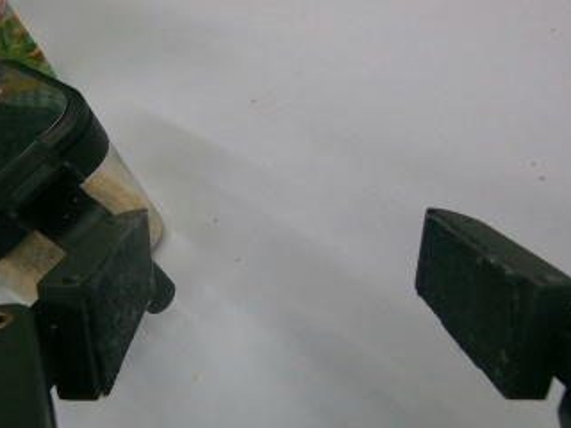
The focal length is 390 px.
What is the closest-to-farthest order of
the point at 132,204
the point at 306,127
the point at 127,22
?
the point at 132,204
the point at 306,127
the point at 127,22

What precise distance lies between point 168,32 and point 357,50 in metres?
0.154

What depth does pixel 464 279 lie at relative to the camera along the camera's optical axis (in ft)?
0.275

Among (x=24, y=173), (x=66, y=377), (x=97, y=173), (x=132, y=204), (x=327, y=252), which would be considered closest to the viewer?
(x=66, y=377)

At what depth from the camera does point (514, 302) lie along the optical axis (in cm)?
7.1

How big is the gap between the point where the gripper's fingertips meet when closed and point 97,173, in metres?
0.077

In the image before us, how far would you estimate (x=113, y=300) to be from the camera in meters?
0.073

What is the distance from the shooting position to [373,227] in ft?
0.619

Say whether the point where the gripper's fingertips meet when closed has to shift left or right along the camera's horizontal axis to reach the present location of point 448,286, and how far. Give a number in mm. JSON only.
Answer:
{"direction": "right", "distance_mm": 37}

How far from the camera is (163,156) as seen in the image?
0.763ft

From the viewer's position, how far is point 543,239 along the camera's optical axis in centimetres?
17.6

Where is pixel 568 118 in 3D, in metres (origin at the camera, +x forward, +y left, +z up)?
(0.210, -0.144, 0.049)

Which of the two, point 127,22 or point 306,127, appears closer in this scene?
point 306,127

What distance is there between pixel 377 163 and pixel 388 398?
11.5 cm

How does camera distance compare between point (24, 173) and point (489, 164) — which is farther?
point (489, 164)

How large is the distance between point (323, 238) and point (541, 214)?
0.097m

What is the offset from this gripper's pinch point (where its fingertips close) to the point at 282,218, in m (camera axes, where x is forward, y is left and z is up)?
(0.085, 0.001, 0.004)

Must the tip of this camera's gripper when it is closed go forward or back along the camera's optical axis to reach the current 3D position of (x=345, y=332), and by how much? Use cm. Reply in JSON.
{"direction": "forward", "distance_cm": 5.1}

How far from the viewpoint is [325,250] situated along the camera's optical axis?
7.28 inches

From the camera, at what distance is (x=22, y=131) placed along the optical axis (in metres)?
0.125

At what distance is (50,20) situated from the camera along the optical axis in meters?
0.347

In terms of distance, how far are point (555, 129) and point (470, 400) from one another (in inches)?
5.71

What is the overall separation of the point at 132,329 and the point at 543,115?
0.743 ft

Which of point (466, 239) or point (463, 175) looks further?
point (463, 175)

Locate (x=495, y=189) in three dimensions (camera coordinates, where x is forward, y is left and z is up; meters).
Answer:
(0.192, -0.099, 0.011)

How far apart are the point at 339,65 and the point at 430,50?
0.188ft

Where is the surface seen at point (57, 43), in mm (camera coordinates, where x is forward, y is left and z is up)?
(322, 199, 149)
